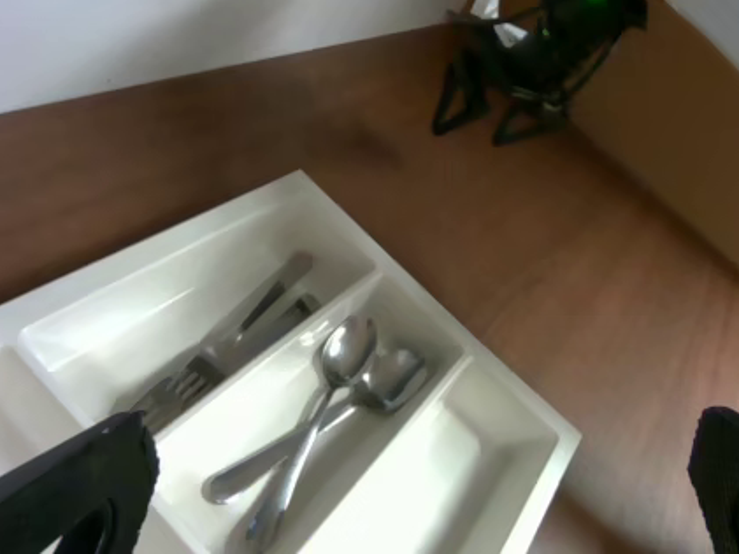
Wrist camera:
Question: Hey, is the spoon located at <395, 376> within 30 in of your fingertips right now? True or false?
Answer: true

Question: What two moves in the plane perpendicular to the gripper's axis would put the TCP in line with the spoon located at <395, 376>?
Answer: 1.0 in to the left, 9.3 in down

